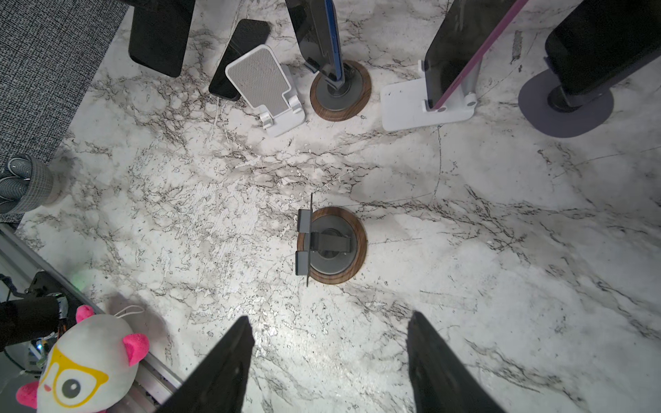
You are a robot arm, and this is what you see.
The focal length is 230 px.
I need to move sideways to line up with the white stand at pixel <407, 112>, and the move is 120 mm right.
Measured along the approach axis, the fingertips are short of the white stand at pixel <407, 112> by 262 mm.
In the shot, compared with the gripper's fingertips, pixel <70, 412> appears lower.
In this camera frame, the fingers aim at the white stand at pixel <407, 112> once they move up.
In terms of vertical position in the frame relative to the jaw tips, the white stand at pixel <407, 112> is further up.
